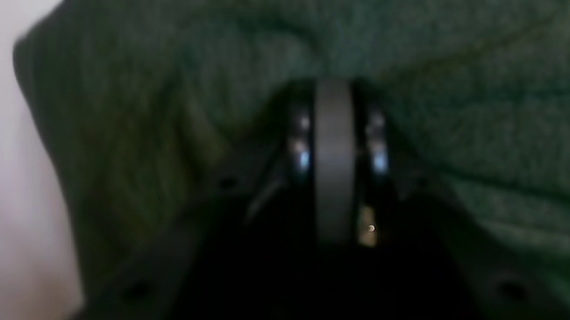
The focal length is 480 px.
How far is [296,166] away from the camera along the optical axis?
10.1cm

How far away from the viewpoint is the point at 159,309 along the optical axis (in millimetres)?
64

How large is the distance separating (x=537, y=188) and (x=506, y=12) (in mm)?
47

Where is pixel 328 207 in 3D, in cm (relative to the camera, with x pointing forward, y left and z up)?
(10.4, -1.0, -1.0)

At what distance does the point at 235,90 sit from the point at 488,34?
0.073 m

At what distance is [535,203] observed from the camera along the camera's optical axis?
115mm

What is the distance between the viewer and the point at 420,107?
0.124 meters

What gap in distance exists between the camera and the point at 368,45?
0.428 ft

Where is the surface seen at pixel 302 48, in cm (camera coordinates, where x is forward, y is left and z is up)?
(13.7, -0.5, 3.2)

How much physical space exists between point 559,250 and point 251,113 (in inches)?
3.52

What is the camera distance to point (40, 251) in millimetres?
205

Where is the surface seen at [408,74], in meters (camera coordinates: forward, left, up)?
(0.125, -0.033, 0.023)

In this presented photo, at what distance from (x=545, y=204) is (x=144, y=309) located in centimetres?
9.8

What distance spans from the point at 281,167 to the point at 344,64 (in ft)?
0.153

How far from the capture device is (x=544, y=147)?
0.113m

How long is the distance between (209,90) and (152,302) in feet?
0.291

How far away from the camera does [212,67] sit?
14.5 centimetres

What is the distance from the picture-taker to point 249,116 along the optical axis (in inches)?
5.49
